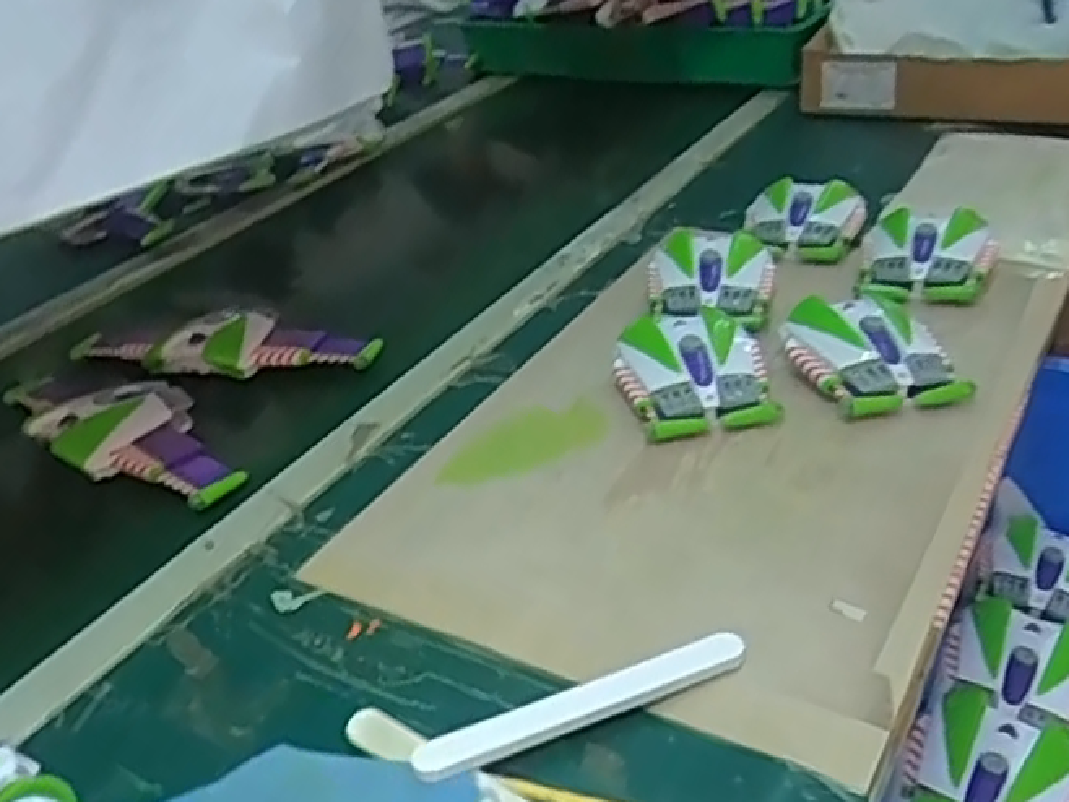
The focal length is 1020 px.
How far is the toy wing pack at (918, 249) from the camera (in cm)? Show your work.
Opposite edges: (861, 255), (996, 255)
Actual span ≈ 11.3 cm
Apparent span = 996 - 861 = 135 px
Distance from the camera = focal length × actual span / apparent span = 1020 × 11.3 / 135 = 85.4 cm
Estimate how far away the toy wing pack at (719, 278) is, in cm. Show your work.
Opposite edges: (648, 276), (774, 276)
Actual span ≈ 10.9 cm
Apparent span = 774 - 648 = 126 px
Distance from the camera = focal length × actual span / apparent span = 1020 × 10.9 / 126 = 88.2 cm
